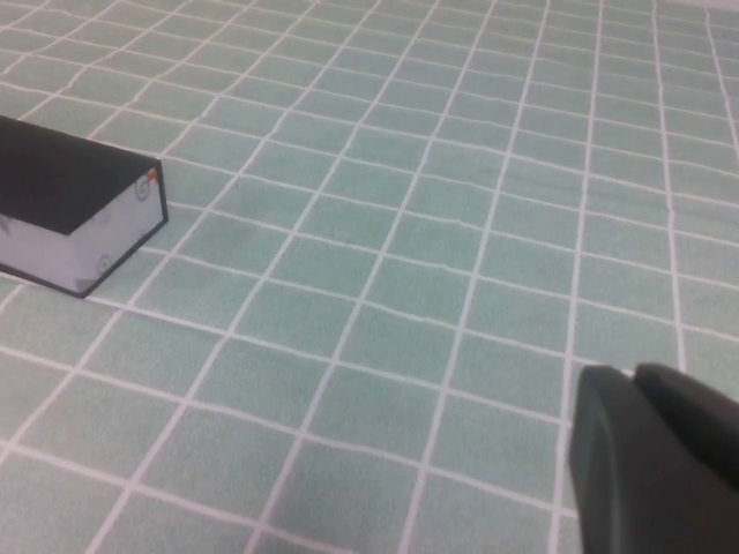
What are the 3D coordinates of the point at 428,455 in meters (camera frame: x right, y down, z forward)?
(0.024, 0.064, 0.272)

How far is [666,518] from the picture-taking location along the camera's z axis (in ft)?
0.24

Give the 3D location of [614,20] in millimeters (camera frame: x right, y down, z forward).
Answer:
(230, -253, 657)

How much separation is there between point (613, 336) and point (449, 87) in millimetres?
266

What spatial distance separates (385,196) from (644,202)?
158mm

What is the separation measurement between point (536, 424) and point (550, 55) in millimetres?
396

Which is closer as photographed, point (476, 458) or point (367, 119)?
point (476, 458)

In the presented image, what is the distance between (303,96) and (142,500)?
327 millimetres

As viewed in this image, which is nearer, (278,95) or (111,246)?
(111,246)

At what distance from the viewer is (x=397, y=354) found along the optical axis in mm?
311

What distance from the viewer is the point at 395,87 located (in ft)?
1.70

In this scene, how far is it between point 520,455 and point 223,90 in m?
0.34

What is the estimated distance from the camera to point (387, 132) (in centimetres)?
46.8

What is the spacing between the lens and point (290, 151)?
0.44 metres

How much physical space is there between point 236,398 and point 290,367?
0.03 metres

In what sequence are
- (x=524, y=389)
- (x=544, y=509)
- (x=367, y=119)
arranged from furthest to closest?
(x=367, y=119)
(x=524, y=389)
(x=544, y=509)

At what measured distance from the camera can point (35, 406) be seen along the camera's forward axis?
27.5cm

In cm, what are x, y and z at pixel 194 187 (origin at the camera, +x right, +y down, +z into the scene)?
(-9.9, -6.0, 40.1)

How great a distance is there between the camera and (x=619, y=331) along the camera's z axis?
0.34 m

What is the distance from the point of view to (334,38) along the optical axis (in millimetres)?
575

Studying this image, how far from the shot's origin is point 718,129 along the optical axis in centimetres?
50.6

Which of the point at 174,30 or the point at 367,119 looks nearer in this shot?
the point at 367,119

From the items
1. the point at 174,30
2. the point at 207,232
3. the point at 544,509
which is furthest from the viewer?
the point at 174,30
